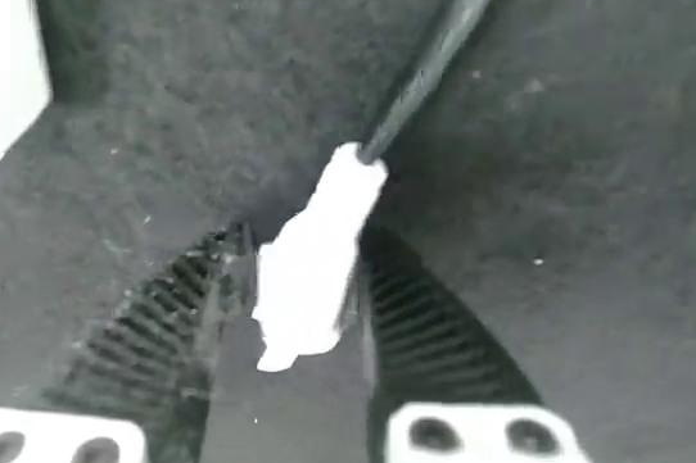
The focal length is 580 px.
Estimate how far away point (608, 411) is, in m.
0.148
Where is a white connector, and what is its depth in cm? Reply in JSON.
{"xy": [304, 268], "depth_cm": 11.4}
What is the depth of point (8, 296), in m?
0.147
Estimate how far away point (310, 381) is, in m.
0.157
